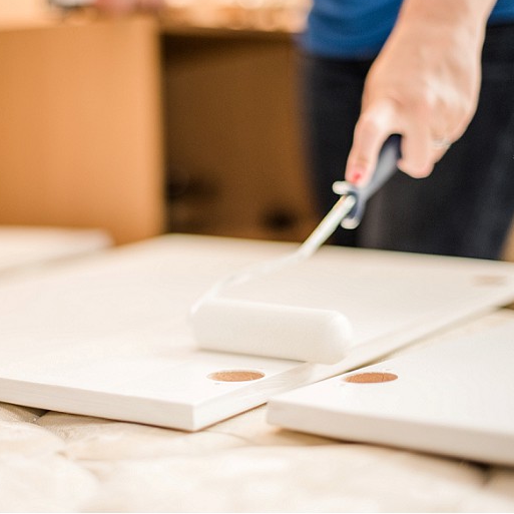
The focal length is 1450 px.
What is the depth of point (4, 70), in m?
2.185
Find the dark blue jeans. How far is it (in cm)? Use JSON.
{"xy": [470, 161], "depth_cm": 157.0}
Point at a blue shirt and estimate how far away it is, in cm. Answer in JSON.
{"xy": [381, 8], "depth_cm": 158.6}
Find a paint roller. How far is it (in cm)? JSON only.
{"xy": [286, 319], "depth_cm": 106.7}
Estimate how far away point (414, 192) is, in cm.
159.1
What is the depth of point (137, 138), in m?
2.068
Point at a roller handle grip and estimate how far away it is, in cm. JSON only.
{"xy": [375, 180], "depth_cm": 123.4}
